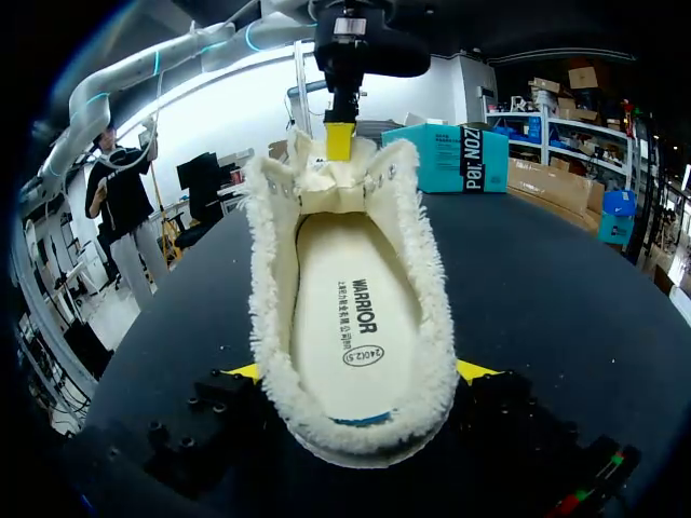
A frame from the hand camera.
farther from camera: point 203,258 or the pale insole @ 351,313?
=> Point 203,258.
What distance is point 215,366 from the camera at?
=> 11.5 cm.
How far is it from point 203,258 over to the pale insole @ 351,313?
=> 26.9 cm.
